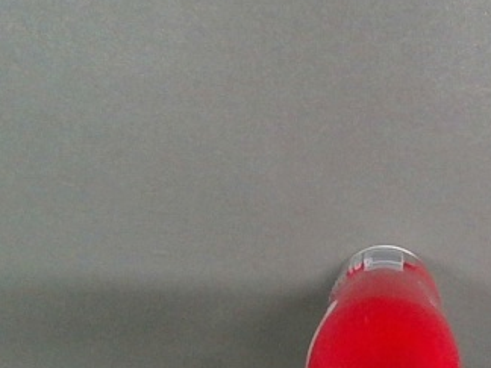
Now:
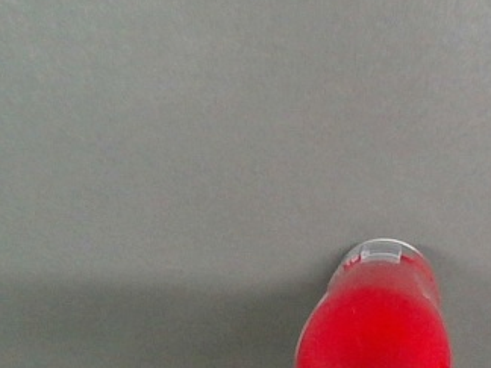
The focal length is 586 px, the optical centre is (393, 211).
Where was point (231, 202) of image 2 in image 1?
[221, 181]
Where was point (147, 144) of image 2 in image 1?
[132, 120]
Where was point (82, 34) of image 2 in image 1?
[60, 3]
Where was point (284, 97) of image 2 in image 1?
[276, 68]
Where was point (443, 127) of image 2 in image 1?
[446, 99]
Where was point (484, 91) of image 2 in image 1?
[489, 59]
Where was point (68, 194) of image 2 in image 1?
[49, 175]
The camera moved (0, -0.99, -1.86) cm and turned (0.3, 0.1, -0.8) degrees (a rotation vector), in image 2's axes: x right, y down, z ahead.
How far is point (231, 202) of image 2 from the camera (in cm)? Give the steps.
In image 1: (221, 181)
Lens distortion: small
With the camera's turn undone = (221, 181) rotated by (-0.3, -0.1, 0.8) degrees = (220, 182)
Parallax in y = 182 - 202 = -20 px
Pixels from centre = 182 - 211 = -29 px
Depth = (focal length · move down - pixels from centre · move ahead) / parallax = (586 · (-0.99) - (-29) · (-1.86)) / (-20) = (-580.14 - 53.94) / (-20) = -634.08 / (-20) = 31.7 cm
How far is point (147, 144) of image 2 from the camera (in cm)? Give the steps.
In image 1: (132, 120)
Lens distortion: small
With the camera's turn undone = (132, 120) rotated by (-0.3, -0.1, 0.8) degrees = (132, 119)
Parallax in y = 119 - 144 = -25 px
Pixels from centre = 119 - 211 = -92 px
Depth = (focal length · move down - pixels from centre · move ahead) / parallax = (586 · (-0.99) - (-92) · (-1.86)) / (-25) = (-580.14 - 171.12) / (-25) = -751.26 / (-25) = 30.1 cm
